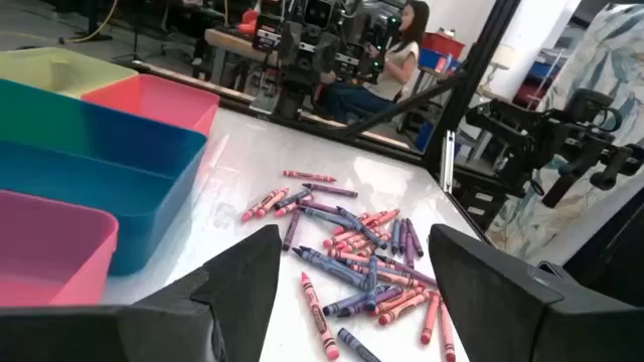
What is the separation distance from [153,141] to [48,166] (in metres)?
0.110

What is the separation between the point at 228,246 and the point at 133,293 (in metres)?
0.104

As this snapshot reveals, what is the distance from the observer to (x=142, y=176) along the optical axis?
40.4 centimetres

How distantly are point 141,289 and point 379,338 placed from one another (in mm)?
215

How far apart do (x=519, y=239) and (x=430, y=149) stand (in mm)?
2367

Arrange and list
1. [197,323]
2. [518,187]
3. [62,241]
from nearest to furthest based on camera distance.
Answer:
[197,323] → [62,241] → [518,187]

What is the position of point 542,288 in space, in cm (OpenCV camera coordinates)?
(4.3, 2.0, 6.3)

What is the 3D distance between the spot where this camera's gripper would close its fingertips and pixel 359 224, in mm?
336

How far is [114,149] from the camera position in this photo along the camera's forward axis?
40.0 cm

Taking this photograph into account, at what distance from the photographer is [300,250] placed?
36.7cm

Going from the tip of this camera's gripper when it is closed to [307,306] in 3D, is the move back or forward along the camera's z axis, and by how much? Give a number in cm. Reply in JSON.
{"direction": "forward", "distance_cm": 20.1}

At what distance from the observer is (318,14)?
1.965ft

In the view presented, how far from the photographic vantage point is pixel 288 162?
23.34 inches

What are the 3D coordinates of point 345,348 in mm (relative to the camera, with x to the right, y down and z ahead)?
(19, 142, 282)

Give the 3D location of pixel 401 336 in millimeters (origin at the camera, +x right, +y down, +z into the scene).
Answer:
(76, 149, 319)

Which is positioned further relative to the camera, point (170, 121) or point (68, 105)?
point (170, 121)

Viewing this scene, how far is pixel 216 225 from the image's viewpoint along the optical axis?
14.58 inches

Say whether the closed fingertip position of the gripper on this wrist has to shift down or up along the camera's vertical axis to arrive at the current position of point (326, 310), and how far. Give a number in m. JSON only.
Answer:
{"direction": "down", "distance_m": 0.099}

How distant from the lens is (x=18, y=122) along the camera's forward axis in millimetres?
369

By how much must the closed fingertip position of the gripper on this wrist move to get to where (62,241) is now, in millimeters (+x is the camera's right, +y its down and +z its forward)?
(-194, 21, 117)

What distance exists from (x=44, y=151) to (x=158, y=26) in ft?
14.514

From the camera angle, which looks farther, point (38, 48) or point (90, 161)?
point (38, 48)

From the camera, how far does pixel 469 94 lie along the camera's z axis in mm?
748

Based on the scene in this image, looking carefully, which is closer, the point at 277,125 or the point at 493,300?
the point at 493,300

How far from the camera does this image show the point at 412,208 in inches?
23.14

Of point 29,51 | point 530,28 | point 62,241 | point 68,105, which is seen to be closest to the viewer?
point 62,241

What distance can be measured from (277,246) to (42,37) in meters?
4.398
